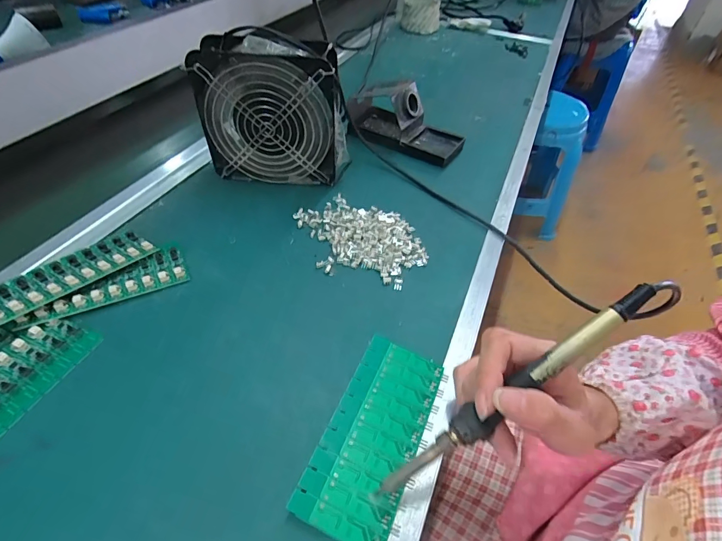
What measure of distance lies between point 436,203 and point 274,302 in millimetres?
232

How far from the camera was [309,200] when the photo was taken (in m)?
0.46

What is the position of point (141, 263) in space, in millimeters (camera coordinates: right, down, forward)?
(-216, -7, 377)

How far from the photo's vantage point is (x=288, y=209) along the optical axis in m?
0.45

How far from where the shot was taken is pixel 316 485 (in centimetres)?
24.6

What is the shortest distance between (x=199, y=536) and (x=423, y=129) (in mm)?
535

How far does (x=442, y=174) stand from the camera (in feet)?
1.70

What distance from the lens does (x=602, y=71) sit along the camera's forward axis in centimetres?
199.4

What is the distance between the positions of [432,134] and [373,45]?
0.42m

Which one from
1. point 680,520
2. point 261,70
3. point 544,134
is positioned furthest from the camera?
point 544,134

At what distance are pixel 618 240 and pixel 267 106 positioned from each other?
5.720 feet

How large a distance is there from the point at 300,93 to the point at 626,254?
1727 millimetres

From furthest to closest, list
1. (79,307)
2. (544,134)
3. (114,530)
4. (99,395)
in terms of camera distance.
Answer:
(544,134)
(79,307)
(99,395)
(114,530)

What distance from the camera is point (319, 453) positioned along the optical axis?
25.8 cm

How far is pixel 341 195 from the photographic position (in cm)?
46.6

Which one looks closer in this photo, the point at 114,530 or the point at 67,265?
the point at 114,530

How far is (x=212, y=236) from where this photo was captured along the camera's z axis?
1.363ft

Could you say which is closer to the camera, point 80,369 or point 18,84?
point 80,369

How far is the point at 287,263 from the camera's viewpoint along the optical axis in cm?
38.7

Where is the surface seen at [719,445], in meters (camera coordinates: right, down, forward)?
(0.201, 0.098, 0.216)

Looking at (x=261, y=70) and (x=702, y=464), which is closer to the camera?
(x=702, y=464)

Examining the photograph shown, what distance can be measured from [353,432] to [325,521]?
0.180 ft

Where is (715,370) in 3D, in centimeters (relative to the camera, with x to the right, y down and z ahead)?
(27.4, 7.7, 29.8)
